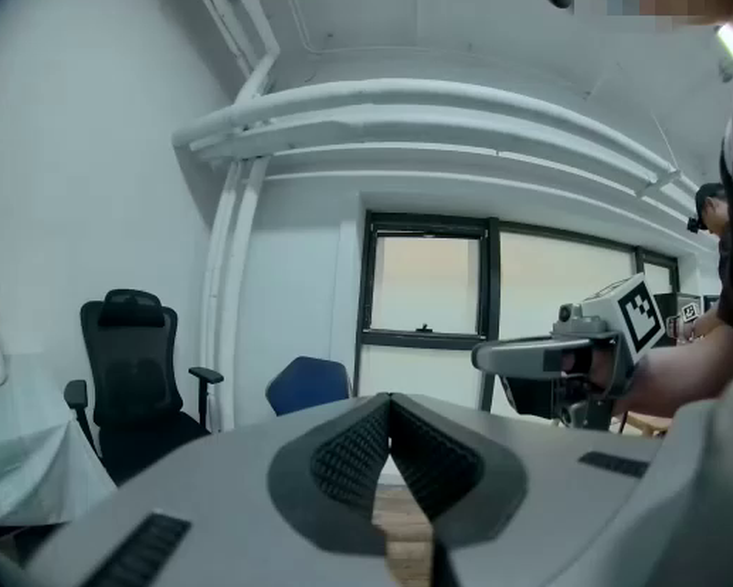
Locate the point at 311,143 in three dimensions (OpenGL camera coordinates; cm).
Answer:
(-31.8, 82.0, -102.1)

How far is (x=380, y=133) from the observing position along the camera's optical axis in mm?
941

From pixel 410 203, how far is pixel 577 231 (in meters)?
1.425

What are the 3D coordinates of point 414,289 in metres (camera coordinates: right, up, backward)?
(0.341, 0.024, -1.485)

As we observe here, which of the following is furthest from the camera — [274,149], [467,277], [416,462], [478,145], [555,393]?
[467,277]

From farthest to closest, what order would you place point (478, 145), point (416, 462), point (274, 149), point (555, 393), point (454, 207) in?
point (454, 207) > point (274, 149) > point (478, 145) > point (555, 393) > point (416, 462)

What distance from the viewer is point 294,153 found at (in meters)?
1.213

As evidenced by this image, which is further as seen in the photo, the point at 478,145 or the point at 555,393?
the point at 478,145

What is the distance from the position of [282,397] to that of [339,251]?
2.734 ft

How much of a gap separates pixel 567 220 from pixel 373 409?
6.123 feet

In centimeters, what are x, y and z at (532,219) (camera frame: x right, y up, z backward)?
(118.8, 53.7, -123.1)

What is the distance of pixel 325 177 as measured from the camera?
128.9 cm

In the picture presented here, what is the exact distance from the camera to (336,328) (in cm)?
119.1

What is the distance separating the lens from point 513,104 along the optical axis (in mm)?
622

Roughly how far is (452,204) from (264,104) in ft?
3.996

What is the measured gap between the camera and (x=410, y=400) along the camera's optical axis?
100mm

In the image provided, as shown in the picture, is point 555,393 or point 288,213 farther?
point 288,213

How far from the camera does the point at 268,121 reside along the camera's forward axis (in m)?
1.024

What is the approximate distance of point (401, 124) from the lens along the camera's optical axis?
0.884 metres

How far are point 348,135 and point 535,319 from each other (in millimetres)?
1720

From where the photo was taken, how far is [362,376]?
1.471 m

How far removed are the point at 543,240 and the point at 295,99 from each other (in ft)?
6.126

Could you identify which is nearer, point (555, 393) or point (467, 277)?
point (555, 393)
